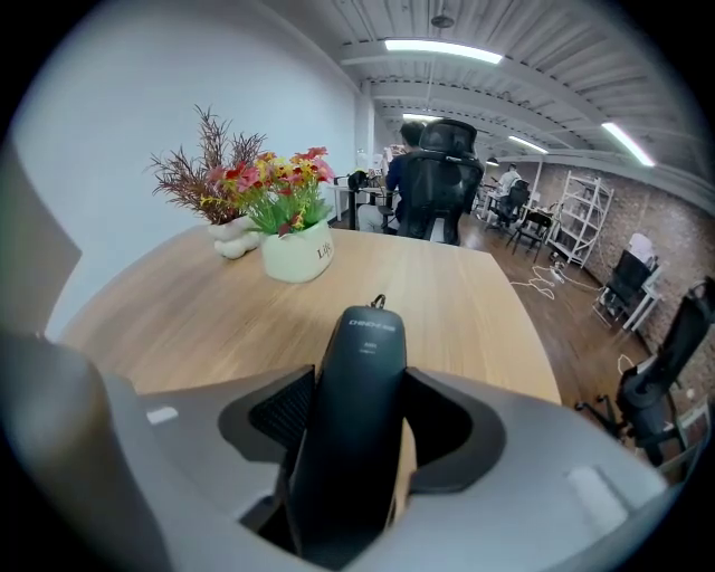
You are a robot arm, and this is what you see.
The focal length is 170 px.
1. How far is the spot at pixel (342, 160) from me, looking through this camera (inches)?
105.2 in
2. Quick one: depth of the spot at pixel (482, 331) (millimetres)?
185 mm
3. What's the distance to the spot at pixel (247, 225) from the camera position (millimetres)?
303 mm
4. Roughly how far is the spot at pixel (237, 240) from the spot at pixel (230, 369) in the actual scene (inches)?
10.6 in
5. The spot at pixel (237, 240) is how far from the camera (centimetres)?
29.7 cm
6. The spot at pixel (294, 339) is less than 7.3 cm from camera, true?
no
